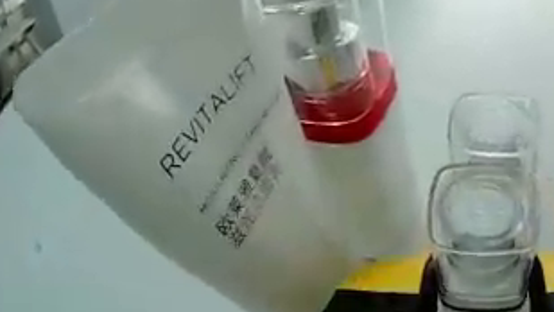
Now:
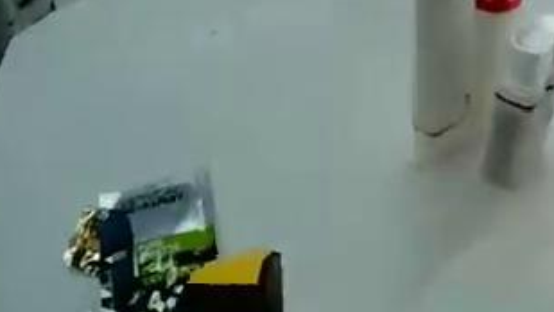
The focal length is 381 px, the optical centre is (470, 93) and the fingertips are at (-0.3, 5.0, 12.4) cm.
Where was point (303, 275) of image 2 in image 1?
out of view
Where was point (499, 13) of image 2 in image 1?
[363, 139]
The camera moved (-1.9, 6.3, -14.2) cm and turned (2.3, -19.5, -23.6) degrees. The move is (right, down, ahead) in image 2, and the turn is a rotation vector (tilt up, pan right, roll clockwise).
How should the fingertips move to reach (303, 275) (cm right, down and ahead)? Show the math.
Match in image 1: out of view, so can't triangulate
Depth by eye: about 20.8 cm
Right of the camera: about -10.8 cm
Down from the camera: about 11.7 cm
From the fingertips = (right, down, depth) - fingertips = (-10.8, 11.7, 20.8) - (-0.3, 5.0, 12.4) = (-10.5, 6.7, 8.4) cm
Between the fingers? no
